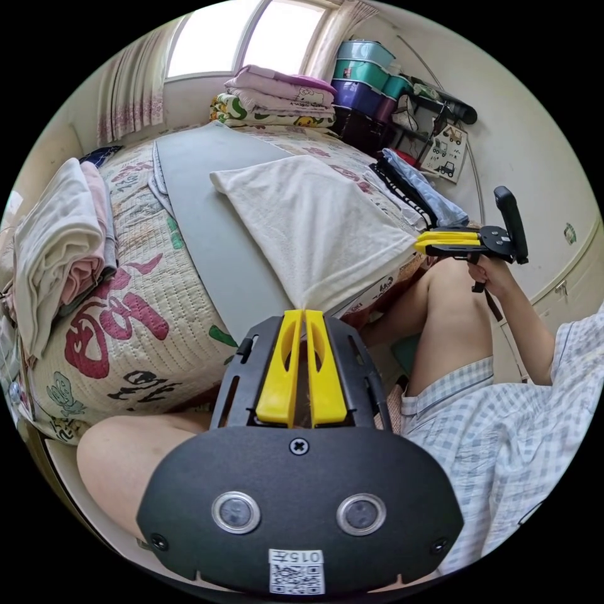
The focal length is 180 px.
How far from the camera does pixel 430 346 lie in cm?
33.2

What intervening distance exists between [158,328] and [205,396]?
207 mm

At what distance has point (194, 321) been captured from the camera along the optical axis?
0.643 feet

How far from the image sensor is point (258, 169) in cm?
30.8

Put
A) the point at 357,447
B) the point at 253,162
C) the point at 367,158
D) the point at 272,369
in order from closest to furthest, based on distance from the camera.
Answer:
the point at 357,447 → the point at 272,369 → the point at 253,162 → the point at 367,158

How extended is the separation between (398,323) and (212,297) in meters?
0.563

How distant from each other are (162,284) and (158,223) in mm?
182

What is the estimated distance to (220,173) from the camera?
0.282m

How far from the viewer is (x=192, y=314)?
0.644 ft

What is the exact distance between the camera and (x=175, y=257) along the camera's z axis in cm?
22.1

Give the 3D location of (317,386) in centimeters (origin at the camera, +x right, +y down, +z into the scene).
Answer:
(0.6, 3.4, 7.2)

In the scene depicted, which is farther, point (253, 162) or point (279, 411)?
point (253, 162)

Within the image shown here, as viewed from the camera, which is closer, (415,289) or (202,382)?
(202,382)

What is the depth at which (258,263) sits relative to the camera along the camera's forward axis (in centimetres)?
24.2

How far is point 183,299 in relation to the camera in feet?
0.646

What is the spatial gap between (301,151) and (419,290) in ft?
2.579

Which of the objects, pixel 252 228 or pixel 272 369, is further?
pixel 252 228

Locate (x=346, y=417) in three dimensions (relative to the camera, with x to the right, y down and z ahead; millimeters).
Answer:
(17, 44, 62)

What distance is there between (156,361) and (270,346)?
19.7cm

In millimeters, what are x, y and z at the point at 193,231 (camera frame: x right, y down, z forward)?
(-183, -125, 244)

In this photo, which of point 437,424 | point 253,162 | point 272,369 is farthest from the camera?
point 253,162

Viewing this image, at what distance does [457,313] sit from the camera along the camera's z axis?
0.980 feet

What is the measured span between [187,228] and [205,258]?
90 millimetres
